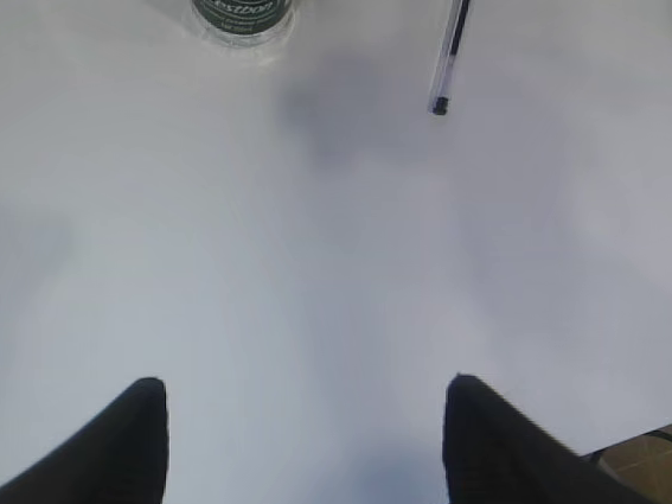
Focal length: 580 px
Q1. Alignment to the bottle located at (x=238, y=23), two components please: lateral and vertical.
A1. left by 3.4 cm, then up by 8.1 cm

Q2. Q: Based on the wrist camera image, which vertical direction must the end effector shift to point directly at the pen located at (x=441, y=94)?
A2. up

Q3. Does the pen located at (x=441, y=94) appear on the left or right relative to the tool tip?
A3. right

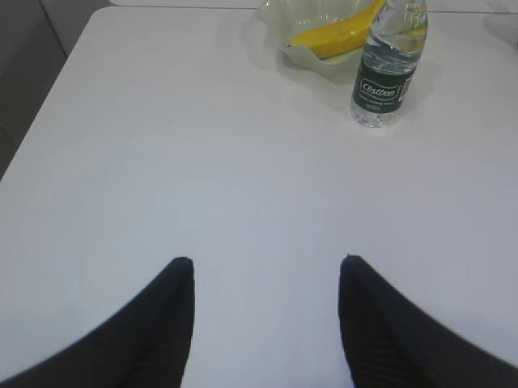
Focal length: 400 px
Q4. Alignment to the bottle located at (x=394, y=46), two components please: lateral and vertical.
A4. right by 12.9 cm, then up by 5.5 cm

